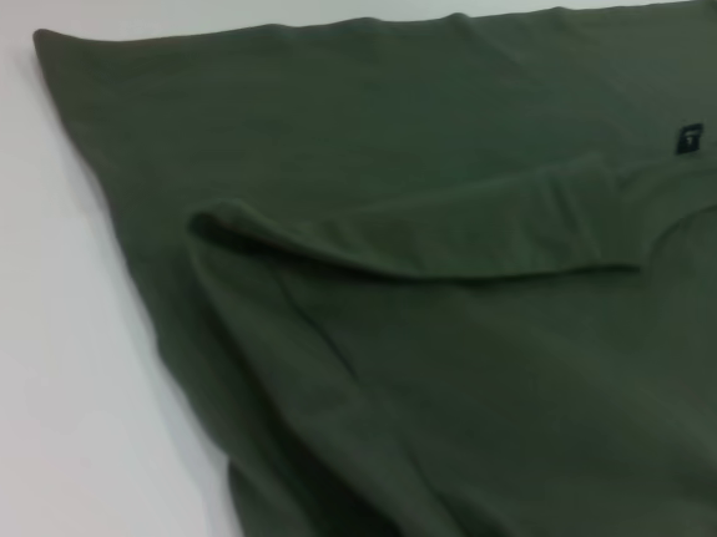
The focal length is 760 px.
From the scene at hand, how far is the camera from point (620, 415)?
0.277m

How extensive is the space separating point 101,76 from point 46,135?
0.189ft

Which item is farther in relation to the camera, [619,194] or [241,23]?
[241,23]

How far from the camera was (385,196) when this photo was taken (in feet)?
1.179

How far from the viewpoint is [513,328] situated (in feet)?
0.997

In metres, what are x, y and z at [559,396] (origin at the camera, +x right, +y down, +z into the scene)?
(0.074, 0.047, 0.279)

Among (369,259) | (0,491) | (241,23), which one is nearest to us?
(0,491)

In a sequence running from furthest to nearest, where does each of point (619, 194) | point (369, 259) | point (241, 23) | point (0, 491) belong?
1. point (241, 23)
2. point (619, 194)
3. point (369, 259)
4. point (0, 491)

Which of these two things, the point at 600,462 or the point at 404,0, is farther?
the point at 404,0

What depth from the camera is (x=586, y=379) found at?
0.288m

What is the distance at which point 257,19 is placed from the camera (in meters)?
0.482

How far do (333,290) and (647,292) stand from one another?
0.139 meters

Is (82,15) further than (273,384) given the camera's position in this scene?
Yes

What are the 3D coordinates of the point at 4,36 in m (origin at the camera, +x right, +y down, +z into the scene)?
(-0.193, -0.127, 0.419)

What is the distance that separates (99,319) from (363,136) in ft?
0.580

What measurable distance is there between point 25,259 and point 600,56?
389mm

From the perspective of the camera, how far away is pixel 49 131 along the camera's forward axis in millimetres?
361

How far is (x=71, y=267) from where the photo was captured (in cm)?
29.6

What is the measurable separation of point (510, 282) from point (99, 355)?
6.63 inches

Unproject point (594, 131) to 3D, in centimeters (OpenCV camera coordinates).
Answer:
(13.3, -7.8, 43.6)

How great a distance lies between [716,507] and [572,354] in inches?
2.87

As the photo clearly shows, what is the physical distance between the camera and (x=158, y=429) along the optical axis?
246 mm

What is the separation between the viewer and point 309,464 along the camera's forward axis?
24.2cm
